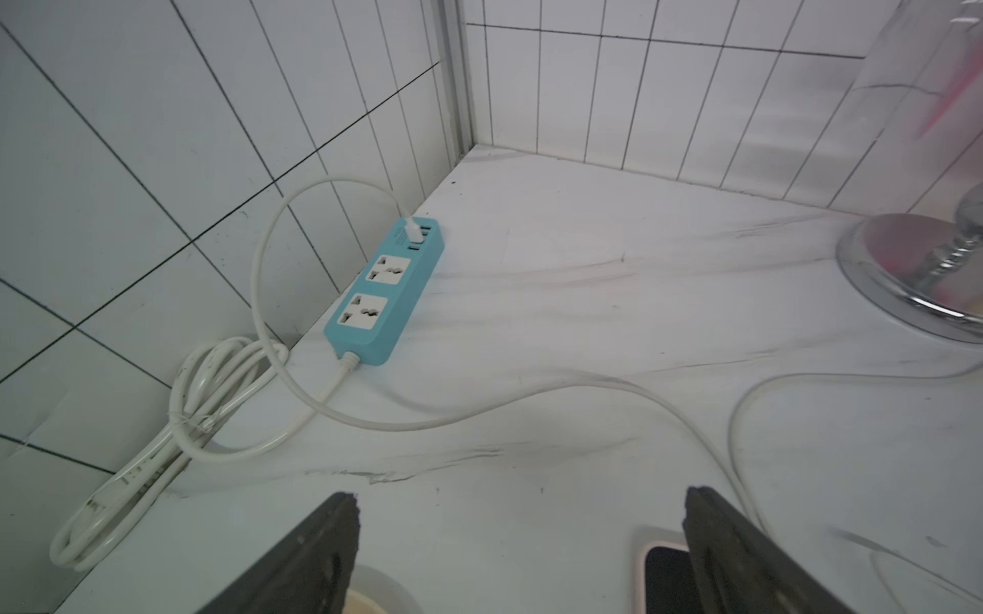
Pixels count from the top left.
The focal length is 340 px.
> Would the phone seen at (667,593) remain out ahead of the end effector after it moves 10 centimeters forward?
no
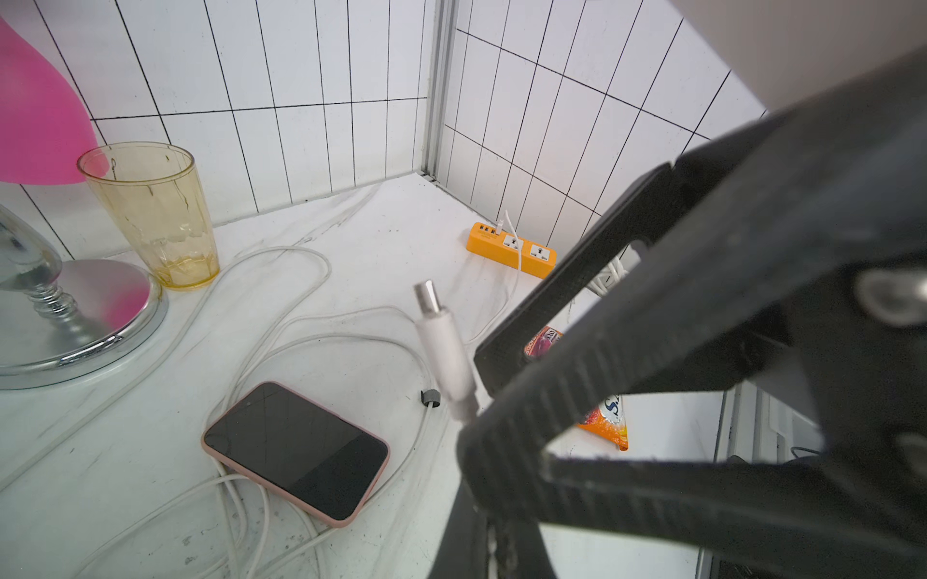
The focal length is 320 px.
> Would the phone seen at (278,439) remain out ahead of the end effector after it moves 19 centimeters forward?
no
